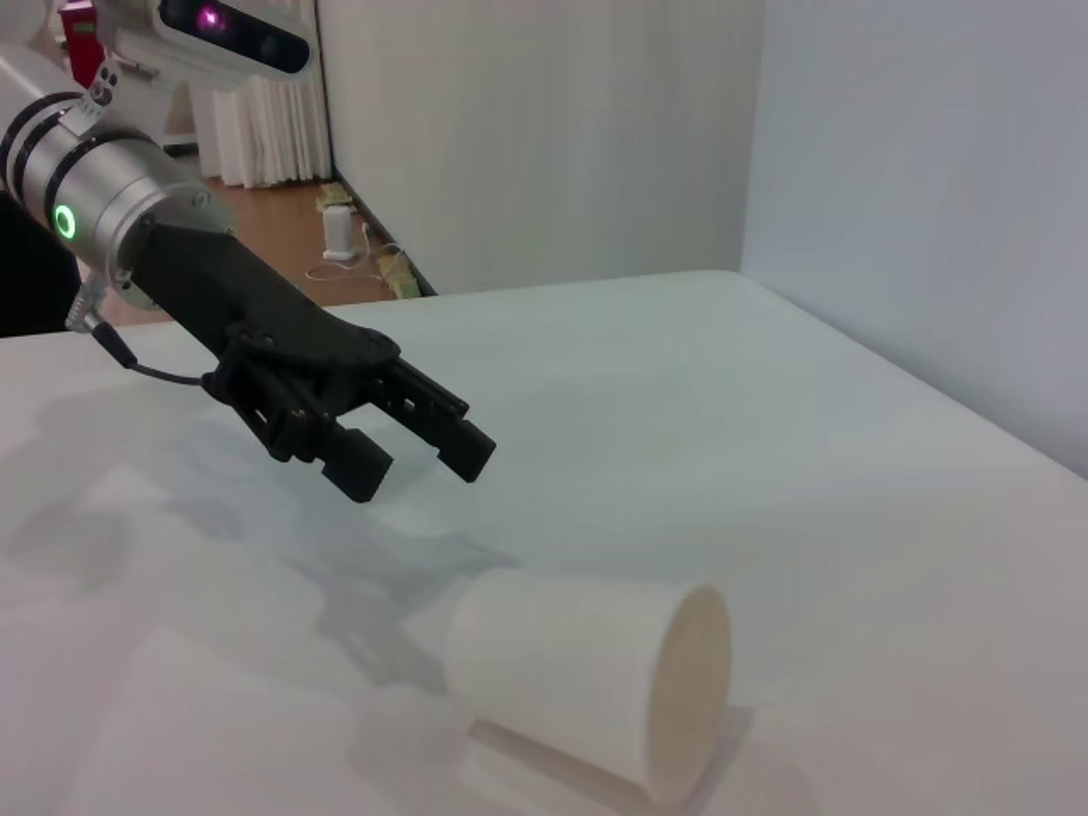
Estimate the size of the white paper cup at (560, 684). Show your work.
True span ≈ 9.3 cm
Edges: (448, 675), (724, 699)
Apparent span = sqrt((724 - 448)^2 + (699 - 675)^2) = 277 px
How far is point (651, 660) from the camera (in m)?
0.30
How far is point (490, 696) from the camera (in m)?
0.33
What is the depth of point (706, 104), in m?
1.02
